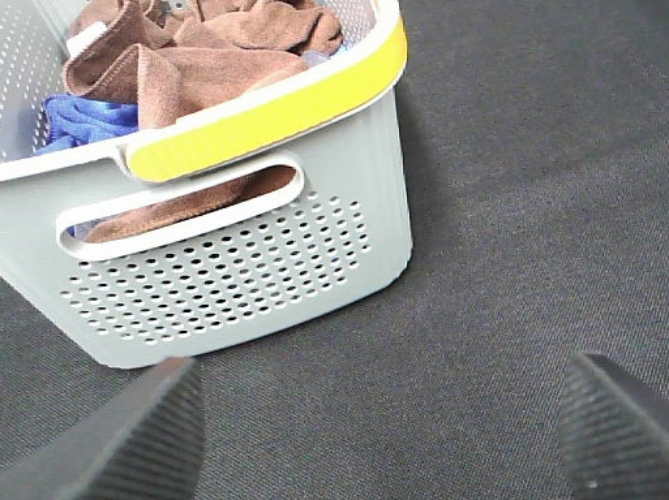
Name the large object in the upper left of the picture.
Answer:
It is a plastic basket with a handle.
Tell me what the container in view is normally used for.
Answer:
It is normally used for holding and carrying things such as laundry or household items.
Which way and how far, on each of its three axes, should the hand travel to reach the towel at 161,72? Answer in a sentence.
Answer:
The towel at 161,72 is 13cm left, 2cm up and 31cm forward.
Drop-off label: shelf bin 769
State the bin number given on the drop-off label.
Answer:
Bin 769
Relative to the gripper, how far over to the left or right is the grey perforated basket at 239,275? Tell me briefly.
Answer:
About 8cm left, I think.
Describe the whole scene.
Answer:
A light grey basket with a yellow-gripped handle sits on a dark, fabric-like surface. It holds brown and blue cloths. Two dark, ridged gripper fingers reach in from the bottom corners.
